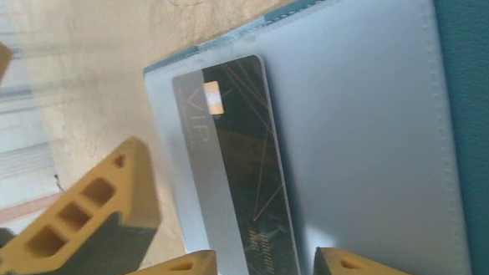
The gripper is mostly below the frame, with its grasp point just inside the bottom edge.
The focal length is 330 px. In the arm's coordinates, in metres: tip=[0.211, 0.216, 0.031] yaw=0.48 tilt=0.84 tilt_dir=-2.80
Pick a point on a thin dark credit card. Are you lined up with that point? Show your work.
Thin dark credit card: at (236, 100)
Going straight down, the gripper lands at: (299, 244)
Error right in the image ≈ -0.027 m
Error up in the image ≈ 0.041 m
Image right, in the arm's axes = (cos(yaw), sin(yaw)) = (cos(0.48), sin(0.48)) = (0.887, 0.462)
Image up, in the arm's axes = (-sin(yaw), cos(yaw)) = (-0.462, 0.887)
Move = error right × image right + error up × image up = -0.027 × (0.887, 0.462) + 0.041 × (-0.462, 0.887) = (-0.043, 0.024) m
Goal = tip + move = (0.211, 0.216) + (-0.043, 0.024) = (0.168, 0.240) m
Length of the move = √((-0.043)² + 0.024²) = 0.049 m
Lined up (within 0.02 m)? 0.049 ≥ 0.02, so no
